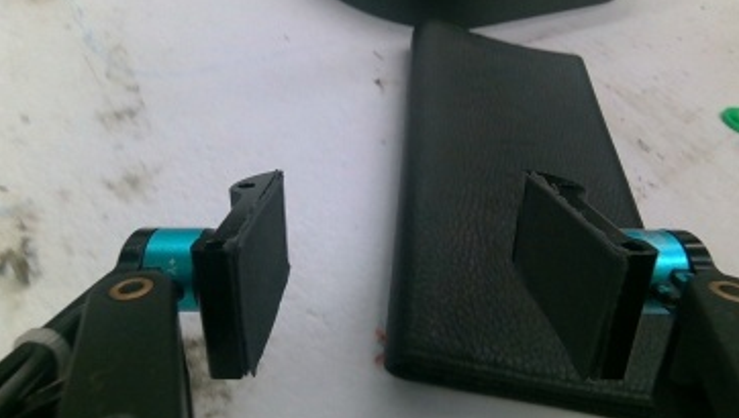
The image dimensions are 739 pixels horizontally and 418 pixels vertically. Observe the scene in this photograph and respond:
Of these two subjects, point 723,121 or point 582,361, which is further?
point 723,121

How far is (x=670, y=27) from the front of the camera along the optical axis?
0.346 meters

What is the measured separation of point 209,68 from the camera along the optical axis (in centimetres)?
20.9

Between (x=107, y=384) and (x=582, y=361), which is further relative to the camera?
(x=582, y=361)

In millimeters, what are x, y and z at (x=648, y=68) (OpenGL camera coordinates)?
(186, 94, -295)

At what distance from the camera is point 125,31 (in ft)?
0.703

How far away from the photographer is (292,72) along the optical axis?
219 millimetres

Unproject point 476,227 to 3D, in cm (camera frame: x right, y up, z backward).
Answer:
(3.9, -0.7, -16.1)

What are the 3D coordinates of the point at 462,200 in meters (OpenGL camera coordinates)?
(0.035, 0.003, -0.168)

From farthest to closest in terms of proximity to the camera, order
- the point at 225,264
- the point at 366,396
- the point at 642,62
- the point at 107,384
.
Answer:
the point at 642,62, the point at 366,396, the point at 225,264, the point at 107,384

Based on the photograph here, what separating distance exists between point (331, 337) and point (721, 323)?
0.334 ft

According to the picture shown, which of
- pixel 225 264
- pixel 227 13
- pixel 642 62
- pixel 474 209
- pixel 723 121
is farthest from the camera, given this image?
pixel 642 62

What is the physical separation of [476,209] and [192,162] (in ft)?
0.364

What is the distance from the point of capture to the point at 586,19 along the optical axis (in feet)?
1.066

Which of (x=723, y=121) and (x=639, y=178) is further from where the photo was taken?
(x=723, y=121)

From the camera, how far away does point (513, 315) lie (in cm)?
14.1

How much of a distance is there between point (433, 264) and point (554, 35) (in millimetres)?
227

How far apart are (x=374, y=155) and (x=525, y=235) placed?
0.101m

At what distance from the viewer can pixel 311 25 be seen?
0.249m

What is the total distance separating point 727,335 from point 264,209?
78 millimetres

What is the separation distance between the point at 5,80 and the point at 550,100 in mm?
244

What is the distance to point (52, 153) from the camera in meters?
0.162

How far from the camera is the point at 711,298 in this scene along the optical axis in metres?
0.067
